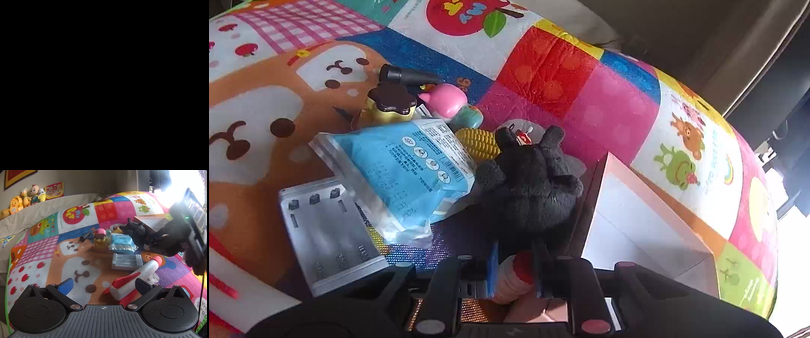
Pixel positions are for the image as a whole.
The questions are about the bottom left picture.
depth at point (73, 181) ... 35.9 in
depth at the colourful play mat @ (77, 260) ... 10.6 in
depth at the bottle @ (146, 247) ... 11.7 in
depth at point (94, 279) ... 8.4 in
depth at point (92, 281) ... 8.1 in
depth at point (122, 179) ... 28.8 in
point (133, 270) or point (54, 209) nearer camera ... point (133, 270)
distance camera to point (112, 174) ... 35.1 in
